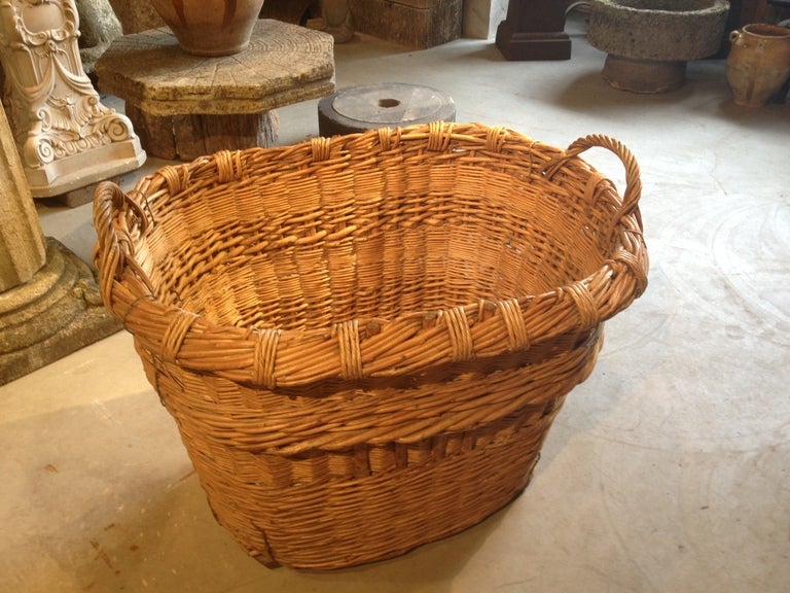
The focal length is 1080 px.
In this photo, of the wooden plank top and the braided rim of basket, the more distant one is the wooden plank top.
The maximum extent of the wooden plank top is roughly 0.56 metres.
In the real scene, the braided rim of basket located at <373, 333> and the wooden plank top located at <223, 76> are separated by 1.35 metres, point to point.
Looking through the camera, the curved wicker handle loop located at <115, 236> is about 1.51 metres away.
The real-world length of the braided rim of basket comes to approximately 0.70 metres.
